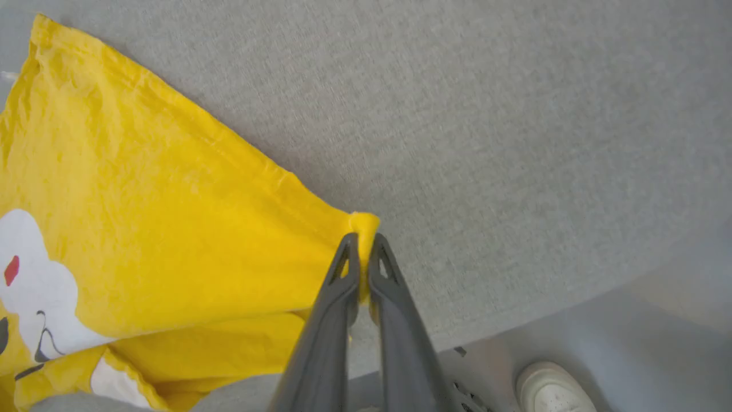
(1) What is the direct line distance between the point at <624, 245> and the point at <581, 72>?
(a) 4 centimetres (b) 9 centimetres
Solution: (b) 9 centimetres
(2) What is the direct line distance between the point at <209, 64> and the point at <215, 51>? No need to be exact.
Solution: 1 centimetre
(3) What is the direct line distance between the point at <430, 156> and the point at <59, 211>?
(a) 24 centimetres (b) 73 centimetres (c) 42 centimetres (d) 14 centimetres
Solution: (a) 24 centimetres
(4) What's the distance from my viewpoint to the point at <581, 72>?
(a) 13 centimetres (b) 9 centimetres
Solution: (a) 13 centimetres
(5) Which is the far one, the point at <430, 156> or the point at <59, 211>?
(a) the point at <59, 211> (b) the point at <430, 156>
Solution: (a) the point at <59, 211>
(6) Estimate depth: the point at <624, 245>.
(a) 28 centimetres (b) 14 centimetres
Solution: (b) 14 centimetres
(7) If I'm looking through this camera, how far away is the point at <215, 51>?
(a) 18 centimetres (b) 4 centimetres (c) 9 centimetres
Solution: (a) 18 centimetres
